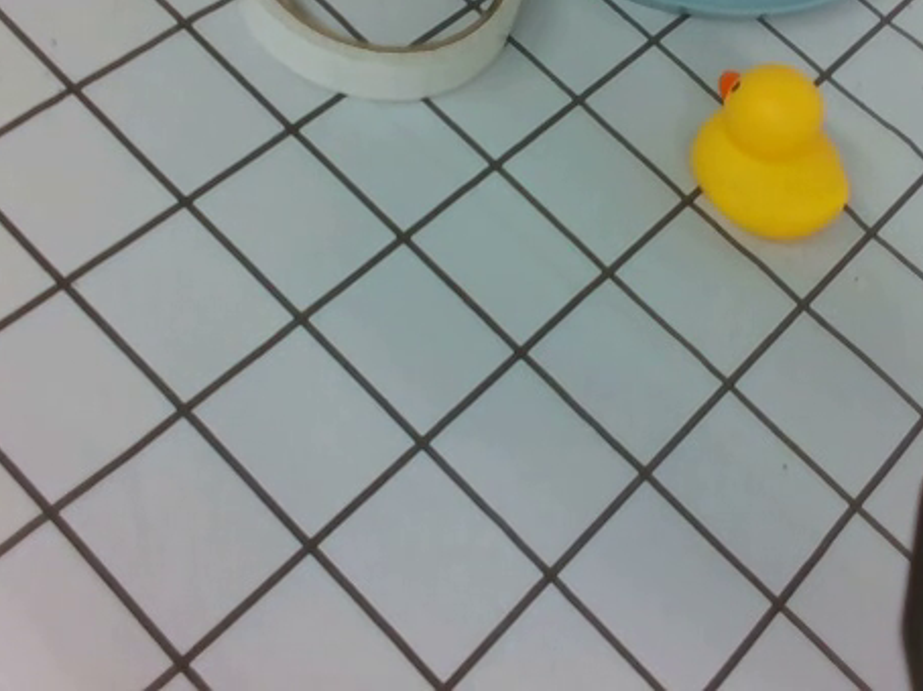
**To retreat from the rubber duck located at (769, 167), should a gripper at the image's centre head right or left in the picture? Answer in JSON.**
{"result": "left"}

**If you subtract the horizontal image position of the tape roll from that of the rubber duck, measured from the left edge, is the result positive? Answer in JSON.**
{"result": "yes"}

